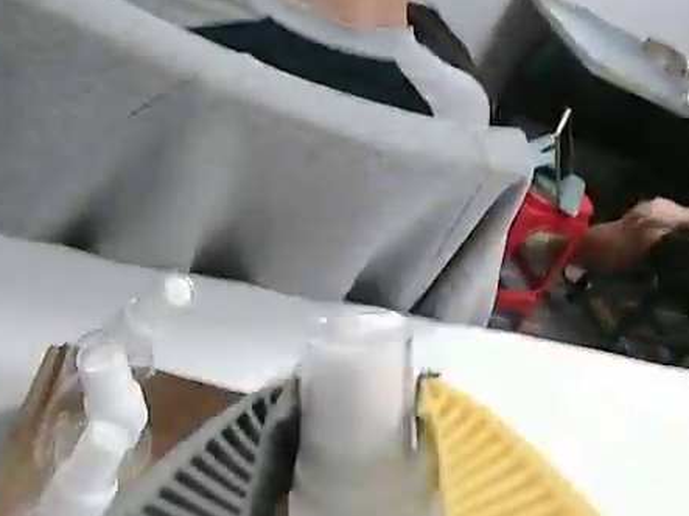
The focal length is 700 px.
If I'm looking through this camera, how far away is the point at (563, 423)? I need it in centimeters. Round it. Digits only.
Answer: 62
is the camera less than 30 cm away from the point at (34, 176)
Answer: no
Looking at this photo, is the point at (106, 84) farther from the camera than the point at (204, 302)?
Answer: no
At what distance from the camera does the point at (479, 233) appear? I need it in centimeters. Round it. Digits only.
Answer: 59
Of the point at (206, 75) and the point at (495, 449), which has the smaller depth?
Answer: point at (495, 449)
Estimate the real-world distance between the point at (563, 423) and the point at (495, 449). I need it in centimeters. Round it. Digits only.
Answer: 57
